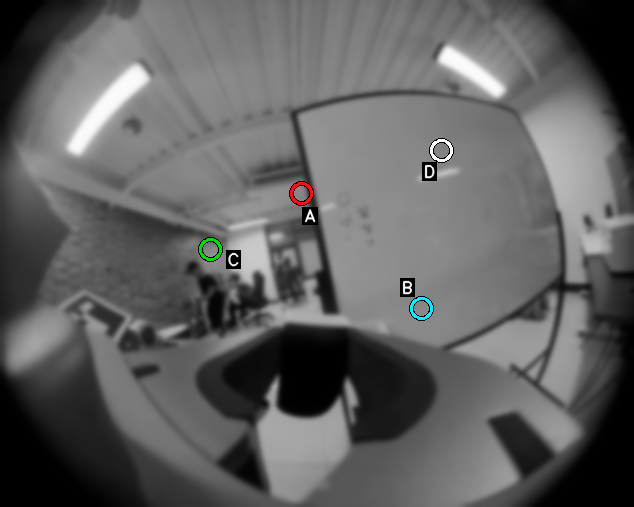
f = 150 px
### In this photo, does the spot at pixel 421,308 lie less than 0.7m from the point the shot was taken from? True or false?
true

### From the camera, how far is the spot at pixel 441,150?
The spot at pixel 441,150 sits about 0.33m away.

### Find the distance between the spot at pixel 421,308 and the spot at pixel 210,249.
4.34m

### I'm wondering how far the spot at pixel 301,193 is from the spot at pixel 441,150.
They're about 3.01m apart.

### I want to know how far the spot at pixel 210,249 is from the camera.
3.43m or so.

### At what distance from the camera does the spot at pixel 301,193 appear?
That's 3.11m.

